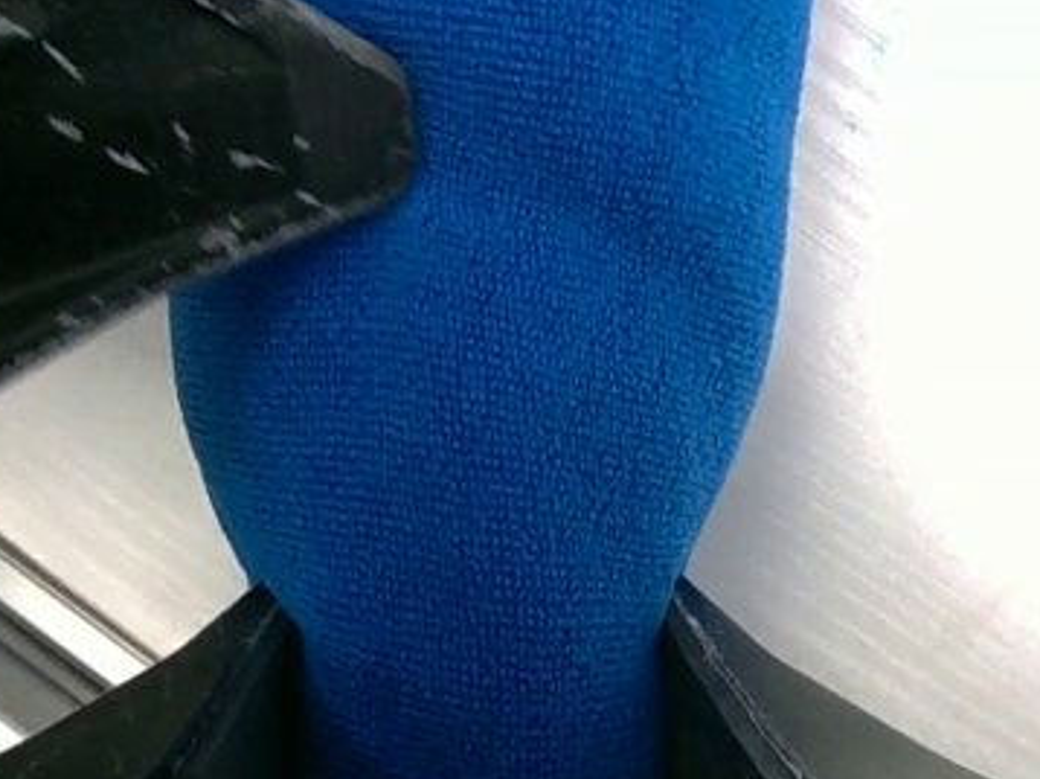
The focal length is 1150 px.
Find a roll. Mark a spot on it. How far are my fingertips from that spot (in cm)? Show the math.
Where the fingertips would meet: at (480, 592), depth ≈ 14.9 cm
Roll: at (498, 321), depth ≈ 10.1 cm
Ahead = object depth − fingertip depth = 10.1 − 14.9 = -4.8 cm
Right of the fingertips ≈ 0.2 cm
Down from the fingertips ≈ -3.0 cm
Straight-line distance = √(ahead² + right² + down²) = √((-4.8)² + 0.2² + (-3.0)²) = 5.7 cm
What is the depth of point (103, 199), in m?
0.090
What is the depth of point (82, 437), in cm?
18.6
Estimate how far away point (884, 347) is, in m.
0.157
